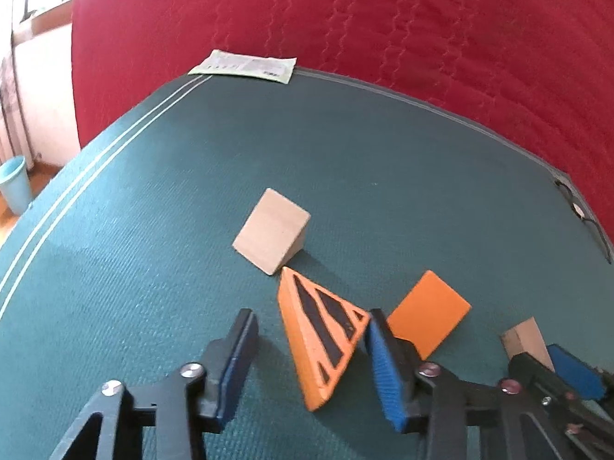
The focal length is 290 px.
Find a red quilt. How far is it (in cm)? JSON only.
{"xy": [404, 10], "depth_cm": 33.1}
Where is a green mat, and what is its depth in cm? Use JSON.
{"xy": [150, 203], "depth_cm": 17.0}
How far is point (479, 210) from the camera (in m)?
0.24
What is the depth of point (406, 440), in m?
0.10
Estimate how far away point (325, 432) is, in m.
0.10
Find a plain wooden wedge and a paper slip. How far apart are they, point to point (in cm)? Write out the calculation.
Plain wooden wedge: pixel (272, 238), depth ≈ 15.1 cm
Paper slip: pixel (245, 66), depth ≈ 35.7 cm
Difference across the image ≈ 26.7 cm
Depth difference = 35.7 - 15.1 = 20.6 cm
Total distance = √(difference across the image² + depth difference²) = √(26.7² + 20.6²) = 33.7 cm
